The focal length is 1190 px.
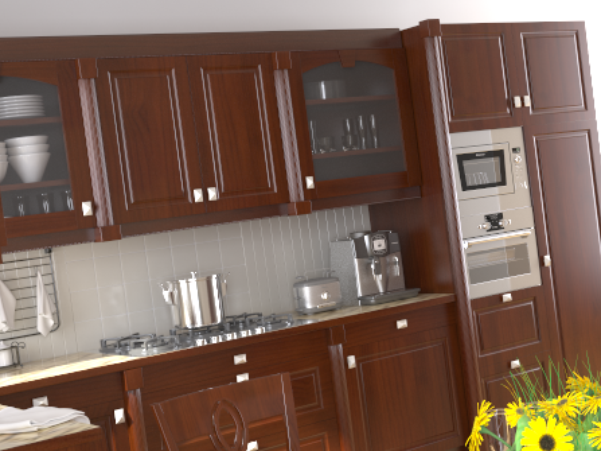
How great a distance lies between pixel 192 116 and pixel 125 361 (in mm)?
1019

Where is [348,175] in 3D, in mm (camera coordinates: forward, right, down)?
(5190, 212, -217)

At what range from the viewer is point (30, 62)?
14.7 ft

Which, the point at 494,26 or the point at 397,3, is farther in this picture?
the point at 397,3

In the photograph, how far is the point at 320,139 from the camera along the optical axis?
16.8 ft

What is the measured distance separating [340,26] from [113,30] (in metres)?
1.16

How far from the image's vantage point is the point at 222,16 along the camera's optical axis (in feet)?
17.8

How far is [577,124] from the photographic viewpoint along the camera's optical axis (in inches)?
227

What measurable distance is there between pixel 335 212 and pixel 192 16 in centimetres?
112

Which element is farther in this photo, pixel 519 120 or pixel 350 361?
pixel 519 120

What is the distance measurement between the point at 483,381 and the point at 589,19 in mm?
2421

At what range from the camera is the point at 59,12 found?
5042mm

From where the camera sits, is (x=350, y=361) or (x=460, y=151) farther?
(x=460, y=151)

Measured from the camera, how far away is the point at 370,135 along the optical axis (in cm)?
526

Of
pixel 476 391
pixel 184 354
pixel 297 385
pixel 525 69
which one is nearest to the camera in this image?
pixel 184 354

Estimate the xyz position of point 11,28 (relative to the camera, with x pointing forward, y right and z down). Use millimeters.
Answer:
(4932, -1148, -788)

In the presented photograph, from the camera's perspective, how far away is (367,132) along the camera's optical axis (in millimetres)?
5253

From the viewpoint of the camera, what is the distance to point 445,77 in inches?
211

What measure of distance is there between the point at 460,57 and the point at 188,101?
1.34m

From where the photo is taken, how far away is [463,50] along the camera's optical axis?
17.7ft

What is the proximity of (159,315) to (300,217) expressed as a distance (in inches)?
32.7

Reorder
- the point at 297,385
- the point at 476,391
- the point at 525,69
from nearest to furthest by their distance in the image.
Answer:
the point at 297,385 → the point at 476,391 → the point at 525,69

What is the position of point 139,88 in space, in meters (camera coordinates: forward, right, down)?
(4.70, -0.62, -0.53)
